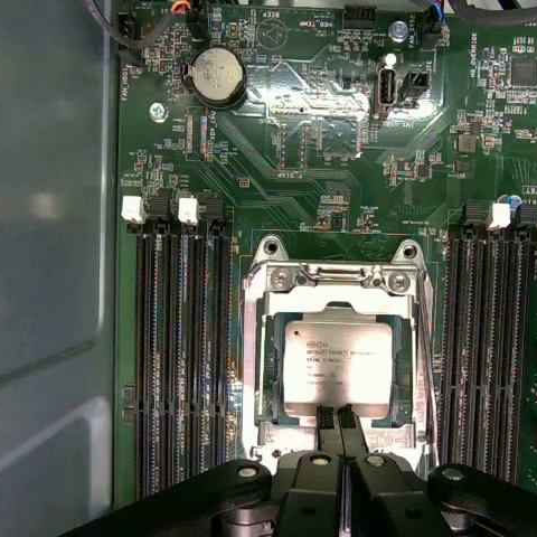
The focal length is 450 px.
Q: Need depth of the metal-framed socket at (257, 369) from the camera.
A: The metal-framed socket at (257, 369) sits about 18.2 cm away.
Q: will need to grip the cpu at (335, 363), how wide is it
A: Maybe 4.4 cm.
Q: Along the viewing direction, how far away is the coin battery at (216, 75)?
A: Depth: 17.3 cm.
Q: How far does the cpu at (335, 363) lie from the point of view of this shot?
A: Depth: 17.6 cm.
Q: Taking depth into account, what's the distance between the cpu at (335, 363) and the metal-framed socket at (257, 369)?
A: I get 3.2 cm.
